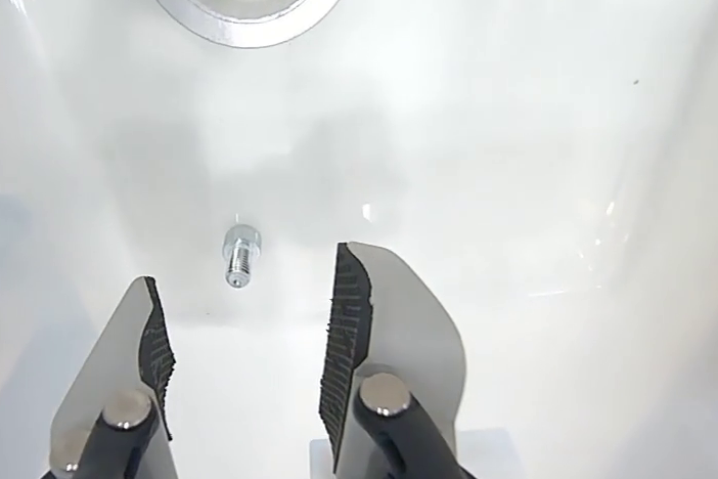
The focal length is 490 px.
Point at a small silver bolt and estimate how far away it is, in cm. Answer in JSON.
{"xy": [238, 258], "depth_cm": 16.0}
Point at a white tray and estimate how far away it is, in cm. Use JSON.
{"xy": [678, 102], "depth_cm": 13.4}
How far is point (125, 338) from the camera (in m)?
0.107
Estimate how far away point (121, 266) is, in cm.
17.5
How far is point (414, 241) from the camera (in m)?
0.168
